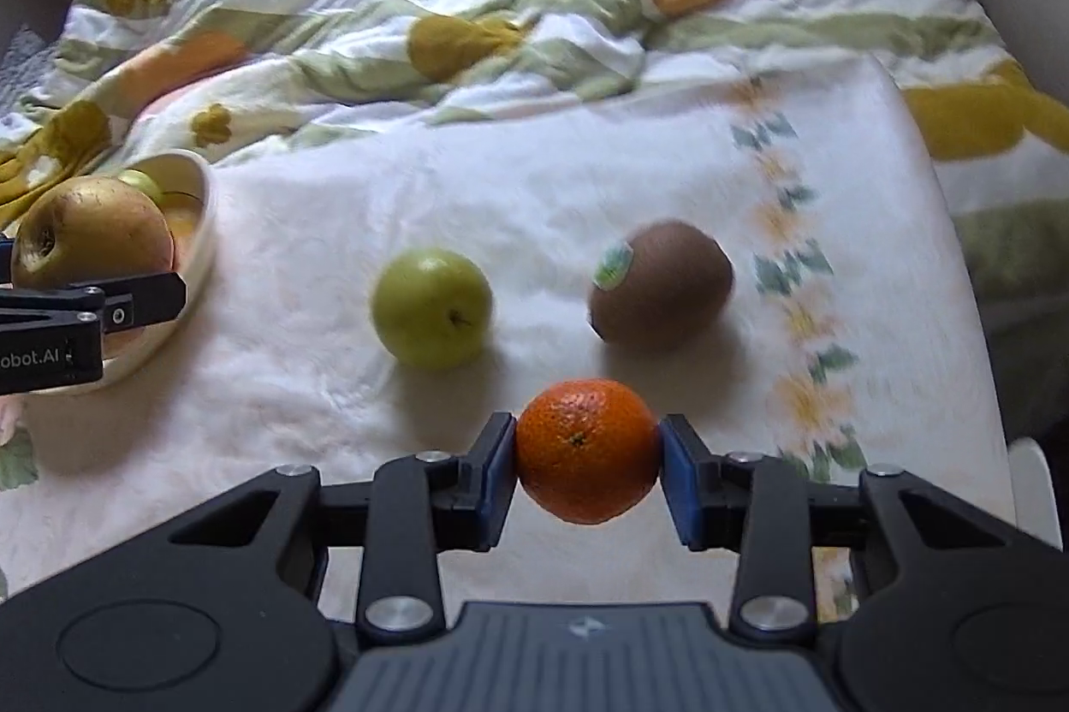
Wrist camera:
Operator: Would pushing the green apple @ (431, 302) to the right, as seen from the camera, move it toward the brown kiwi?
(A) no
(B) yes
Robot: (B) yes
Operator: If a gradient fades the image to black at its bottom edge, which of the orange @ (588, 448) or the green apple would be dimmed more?
(A) the orange
(B) the green apple
Robot: (A) the orange
Operator: If you stuck a marker halfway between the brown kiwi and the green apple, which side of the marker would the green apple be on, left or right?
(A) right
(B) left
Robot: (B) left
Operator: Would the camera flash's light be weaker by the time it reached the orange @ (588, 448) than at the green apple?
(A) no
(B) yes
Robot: (A) no
Operator: Scanning this photo from top to bottom, which of the green apple or the orange @ (588, 448) do you reach last?
(A) the green apple
(B) the orange
Robot: (B) the orange
Operator: Switching sharp focus from the orange @ (588, 448) to the brown kiwi, should the focus distance move nearer or farther?
(A) farther
(B) nearer
Robot: (A) farther
